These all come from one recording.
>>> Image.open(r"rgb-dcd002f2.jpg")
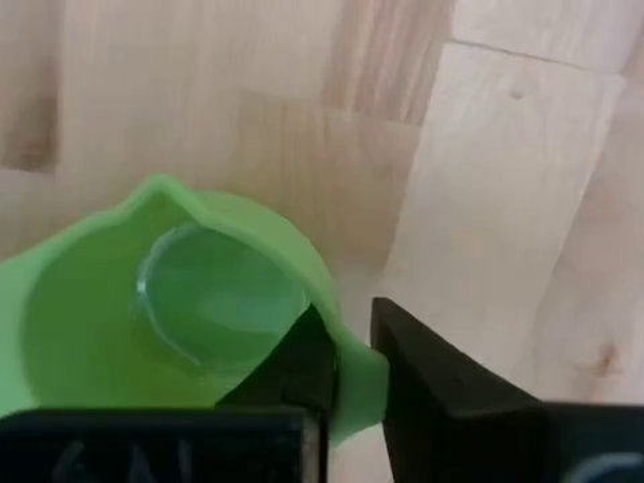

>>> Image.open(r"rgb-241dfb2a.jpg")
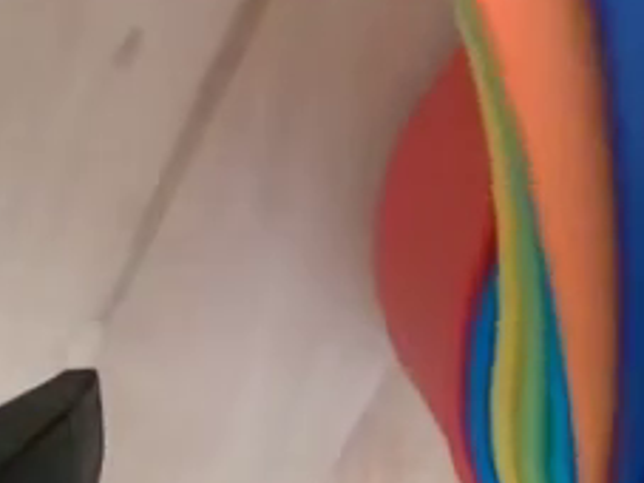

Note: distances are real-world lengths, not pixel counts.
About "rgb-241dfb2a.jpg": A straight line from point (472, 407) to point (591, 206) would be 32 mm long.
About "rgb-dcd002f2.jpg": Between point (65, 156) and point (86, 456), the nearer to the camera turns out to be point (86, 456).
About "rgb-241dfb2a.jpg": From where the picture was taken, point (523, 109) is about 71 mm away.
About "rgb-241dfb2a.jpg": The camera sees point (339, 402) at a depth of 129 mm.
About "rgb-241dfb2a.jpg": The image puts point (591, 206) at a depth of 74 mm.
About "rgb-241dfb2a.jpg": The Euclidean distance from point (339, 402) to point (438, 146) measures 41 mm.
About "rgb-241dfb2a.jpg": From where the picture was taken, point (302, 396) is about 128 mm away.
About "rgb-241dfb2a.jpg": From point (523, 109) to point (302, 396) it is 67 mm.
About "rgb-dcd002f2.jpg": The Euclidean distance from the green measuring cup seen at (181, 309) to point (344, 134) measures 66 mm.
